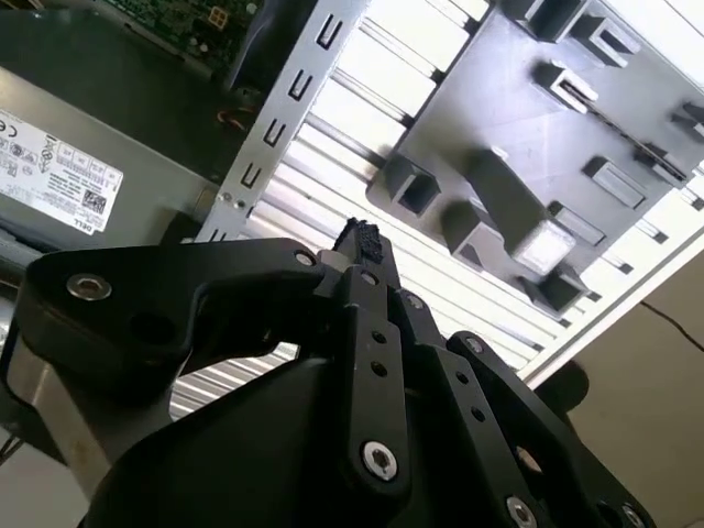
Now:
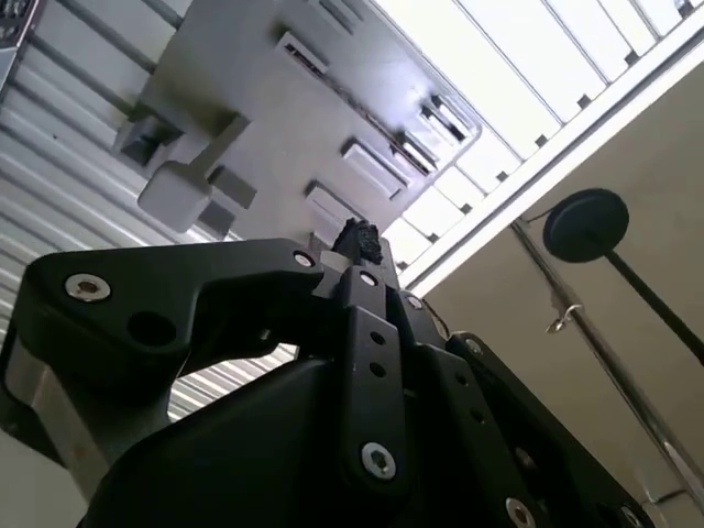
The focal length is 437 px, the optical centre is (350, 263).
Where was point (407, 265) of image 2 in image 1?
[631, 269]
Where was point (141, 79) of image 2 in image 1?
[397, 134]
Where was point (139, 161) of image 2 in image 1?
[412, 210]
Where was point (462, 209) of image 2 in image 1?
[694, 204]
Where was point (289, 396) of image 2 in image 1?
on the gripper
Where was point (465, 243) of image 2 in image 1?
[698, 239]
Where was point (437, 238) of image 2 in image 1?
[665, 237]
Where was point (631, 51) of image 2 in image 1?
out of view
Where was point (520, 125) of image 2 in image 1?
out of view
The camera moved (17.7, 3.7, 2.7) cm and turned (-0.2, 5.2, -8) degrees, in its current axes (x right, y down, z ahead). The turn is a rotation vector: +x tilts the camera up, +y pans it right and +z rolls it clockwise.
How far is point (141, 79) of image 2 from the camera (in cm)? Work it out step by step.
Match in image 1: (397, 134)
Lens distortion: small
With the camera's turn undone = (397, 134) rotated by (0.2, -5.2, 8) degrees = (375, 138)
Disparity in x = 375 - 141 = 234 px
Pixels from centre = 375 - 350 = 25 px
Depth = (focal length * move right - pixels from centre * move ahead) / disparity = (437 * 17.7 - 25 * 2.7) / 234 = (7734.9 - 67.5) / 234 = 7667.4 / 234 = 32.8 cm
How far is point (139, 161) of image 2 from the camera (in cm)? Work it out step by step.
Match in image 1: (412, 210)
Lens distortion: small
With the camera's turn undone = (412, 210) rotated by (0.2, -5.2, 8) degrees = (379, 215)
Disparity in x = 379 - 139 = 240 px
Pixels from centre = 379 - 350 = 29 px
Depth = (focal length * move right - pixels from centre * move ahead) / disparity = (437 * 17.7 - 29 * 2.7) / 240 = (7734.9 - 78.3) / 240 = 7656.6 / 240 = 31.9 cm
